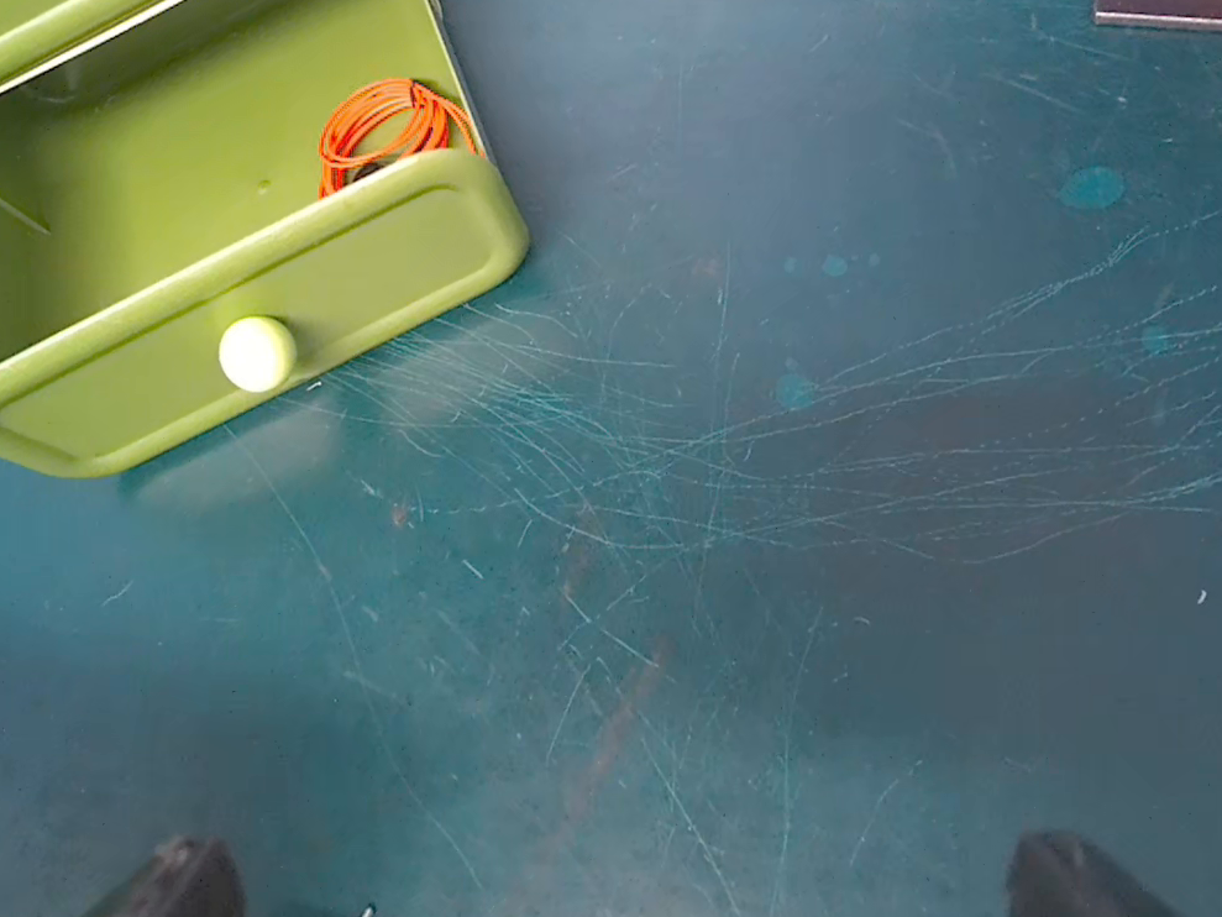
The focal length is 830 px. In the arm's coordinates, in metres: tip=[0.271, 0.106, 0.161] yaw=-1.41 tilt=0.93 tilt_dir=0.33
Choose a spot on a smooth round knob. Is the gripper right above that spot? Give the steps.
Smooth round knob: at (253, 351)
Going straight down, the gripper lands at: (729, 881)
Offset right in the picture ≈ -0.147 m
Offset up in the picture ≈ 0.148 m
Picture right, in the arm's axes = (cos(yaw), sin(yaw)) = (cos(-1.41), sin(-1.41)) = (0.160, -0.987)
Picture up, in the arm's axes = (-sin(yaw), cos(yaw)) = (0.987, 0.160)
Move = offset right · picture right + offset up · picture up = -0.147 · (0.160, -0.987) + 0.148 · (0.987, 0.160) = (0.123, 0.169) m
Goal = tip + move = (0.271, 0.106) + (0.123, 0.169) = (0.394, 0.275) m
Distance to move = √(0.123² + 0.169²) = 0.209 m
Lined up (within 0.02 m)? 0.209 ≥ 0.02, so no
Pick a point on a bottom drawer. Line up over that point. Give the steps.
Bottom drawer: at (155, 228)
Going straight down, the gripper lands at: (729, 881)
Offset right in the picture ≈ -0.235 m
Offset up in the picture ≈ 0.237 m
Picture right, in the arm's axes = (cos(yaw), sin(yaw)) = (cos(-1.41), sin(-1.41)) = (0.160, -0.987)
Picture up, in the arm's axes = (-sin(yaw), cos(yaw)) = (0.987, 0.160)
Move = offset right · picture right + offset up · picture up = -0.235 · (0.160, -0.987) + 0.237 · (0.987, 0.160) = (0.196, 0.270) m
Goal = tip + move = (0.271, 0.106) + (0.196, 0.270) = (0.467, 0.376) m
Distance to move = √(0.196² + 0.270²) = 0.334 m
Lined up to begin with (within 0.02 m)? 0.334 ≥ 0.02, so no
